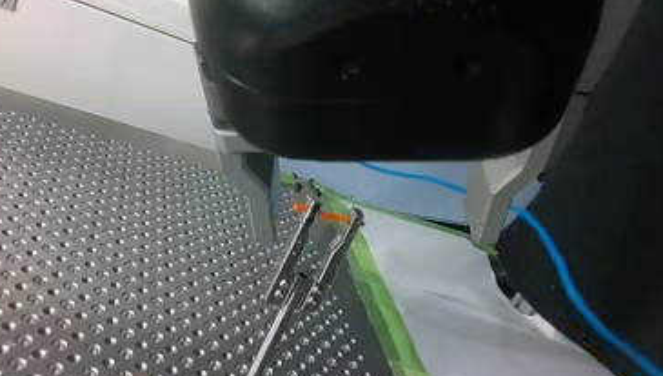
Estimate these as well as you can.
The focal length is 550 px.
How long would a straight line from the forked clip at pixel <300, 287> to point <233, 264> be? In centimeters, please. 23.2 centimeters
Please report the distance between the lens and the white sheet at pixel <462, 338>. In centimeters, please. 58.9 centimeters
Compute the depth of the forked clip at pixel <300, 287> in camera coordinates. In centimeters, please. 29.1 centimeters
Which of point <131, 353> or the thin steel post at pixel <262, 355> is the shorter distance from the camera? the thin steel post at pixel <262, 355>
